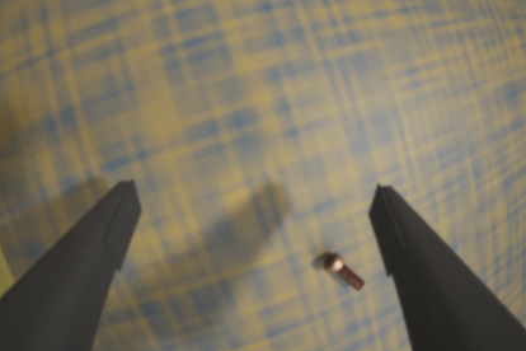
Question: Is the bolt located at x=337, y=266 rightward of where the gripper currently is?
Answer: Yes.

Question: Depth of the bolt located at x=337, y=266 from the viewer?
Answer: 112 mm, roughly.

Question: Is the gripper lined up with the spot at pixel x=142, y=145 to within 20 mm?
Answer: No.

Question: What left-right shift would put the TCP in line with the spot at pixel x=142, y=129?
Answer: Roughly 39 mm to the left.

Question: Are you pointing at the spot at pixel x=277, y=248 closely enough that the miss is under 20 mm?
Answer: No.

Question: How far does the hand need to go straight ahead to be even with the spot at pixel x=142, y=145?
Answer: 23 mm in the pointing direction.

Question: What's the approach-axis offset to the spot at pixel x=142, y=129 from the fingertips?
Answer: It's 26 mm.

